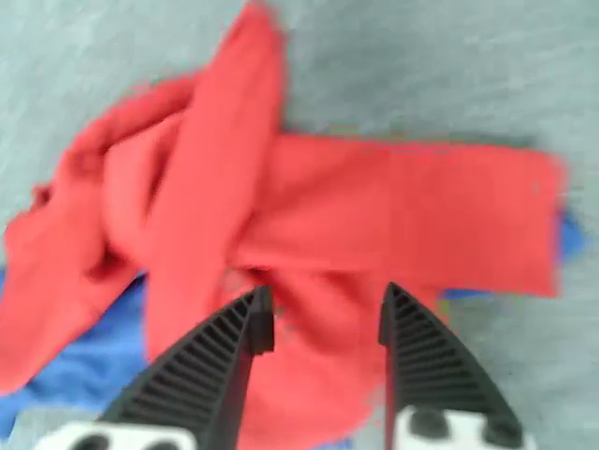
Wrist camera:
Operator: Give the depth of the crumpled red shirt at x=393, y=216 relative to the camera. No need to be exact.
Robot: About 9 inches.
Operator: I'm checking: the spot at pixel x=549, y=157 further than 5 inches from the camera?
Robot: Yes.
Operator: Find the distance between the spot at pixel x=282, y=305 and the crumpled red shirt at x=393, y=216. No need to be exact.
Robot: About 3 inches.
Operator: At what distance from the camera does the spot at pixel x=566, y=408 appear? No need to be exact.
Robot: About 10 inches.
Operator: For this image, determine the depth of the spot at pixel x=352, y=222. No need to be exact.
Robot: About 9 inches.
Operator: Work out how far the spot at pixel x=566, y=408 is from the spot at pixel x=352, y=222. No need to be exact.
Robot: About 6 inches.
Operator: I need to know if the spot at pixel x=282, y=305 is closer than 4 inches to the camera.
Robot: No.
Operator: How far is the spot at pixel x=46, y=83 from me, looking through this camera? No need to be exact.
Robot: About 10 inches.
